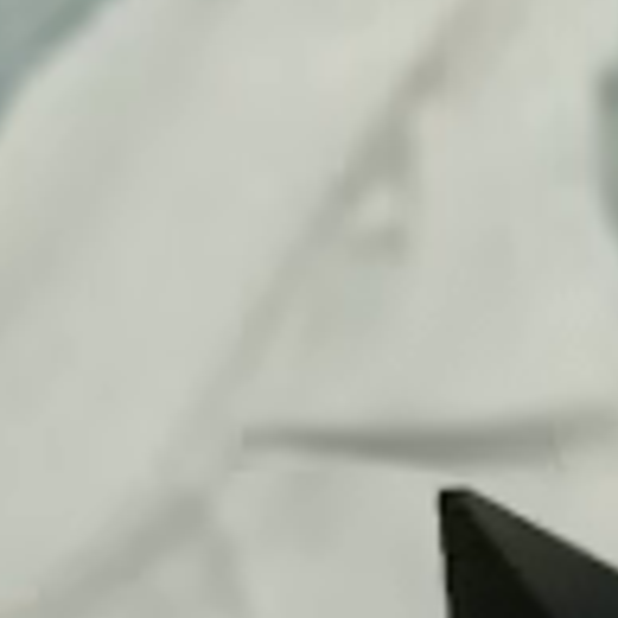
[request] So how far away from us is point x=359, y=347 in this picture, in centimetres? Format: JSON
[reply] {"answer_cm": 35.0}
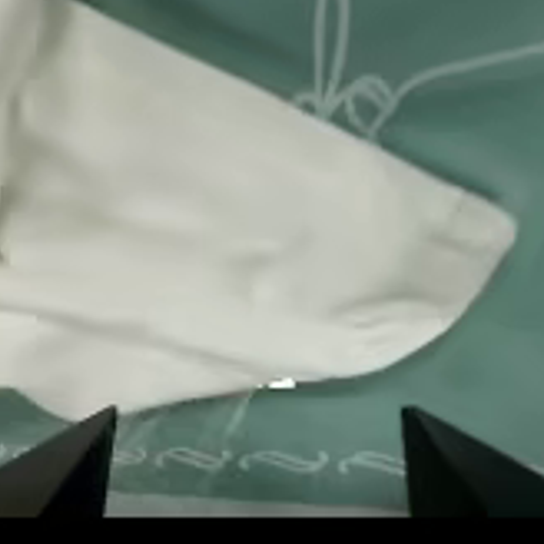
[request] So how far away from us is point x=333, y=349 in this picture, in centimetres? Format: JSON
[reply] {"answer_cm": 22.5}
